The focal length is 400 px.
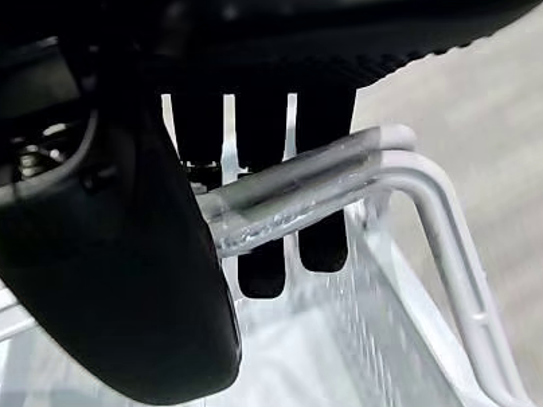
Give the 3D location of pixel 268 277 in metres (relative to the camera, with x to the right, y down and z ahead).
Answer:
(-0.001, 0.022, 0.122)

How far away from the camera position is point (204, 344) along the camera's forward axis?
8.2 cm

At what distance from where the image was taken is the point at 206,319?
0.079 metres

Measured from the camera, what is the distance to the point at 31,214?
50 millimetres

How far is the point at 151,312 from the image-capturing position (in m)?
0.069

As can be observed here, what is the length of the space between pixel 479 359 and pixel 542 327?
652mm

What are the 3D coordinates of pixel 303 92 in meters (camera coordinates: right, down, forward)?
(0.006, -0.023, 0.085)

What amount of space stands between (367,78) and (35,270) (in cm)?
6.4

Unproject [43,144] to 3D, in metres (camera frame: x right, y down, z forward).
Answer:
(-0.032, -0.008, 0.054)

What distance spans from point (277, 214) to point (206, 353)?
35 mm

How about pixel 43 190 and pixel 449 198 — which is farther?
pixel 449 198

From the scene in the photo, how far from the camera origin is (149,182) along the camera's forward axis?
60 mm

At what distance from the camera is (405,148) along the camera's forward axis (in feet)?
0.334

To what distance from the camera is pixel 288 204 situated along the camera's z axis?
0.097 metres

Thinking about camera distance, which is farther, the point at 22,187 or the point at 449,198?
the point at 449,198

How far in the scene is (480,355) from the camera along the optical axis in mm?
140

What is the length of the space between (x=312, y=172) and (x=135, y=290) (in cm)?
5.2

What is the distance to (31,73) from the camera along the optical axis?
5.2 cm

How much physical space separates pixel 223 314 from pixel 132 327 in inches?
0.81

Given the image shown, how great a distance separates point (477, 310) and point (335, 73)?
98 millimetres
